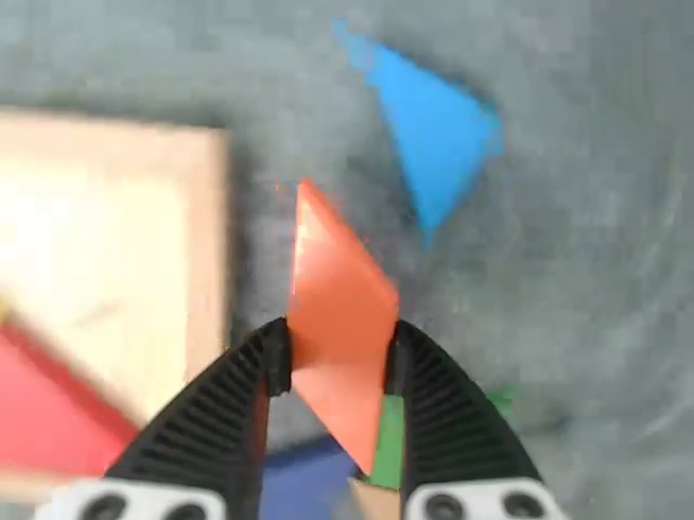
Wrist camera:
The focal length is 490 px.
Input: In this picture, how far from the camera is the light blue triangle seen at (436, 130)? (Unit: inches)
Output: 4.7 inches
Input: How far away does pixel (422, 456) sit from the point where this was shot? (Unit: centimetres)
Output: 8.5 centimetres
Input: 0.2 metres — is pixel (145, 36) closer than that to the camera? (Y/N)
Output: Y
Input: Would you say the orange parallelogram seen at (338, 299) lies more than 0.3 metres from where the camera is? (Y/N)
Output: N
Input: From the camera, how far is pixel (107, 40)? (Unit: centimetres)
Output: 11.9 centimetres
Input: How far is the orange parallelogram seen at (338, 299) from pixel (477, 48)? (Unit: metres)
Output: 0.070 metres
